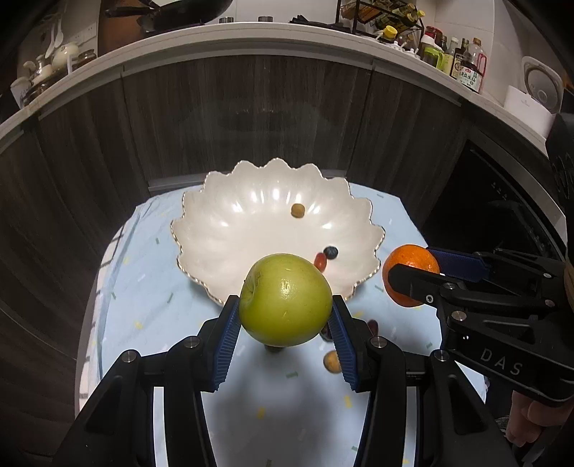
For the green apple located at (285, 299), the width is 4.5 cm.
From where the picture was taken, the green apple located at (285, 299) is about 9.2 cm away.
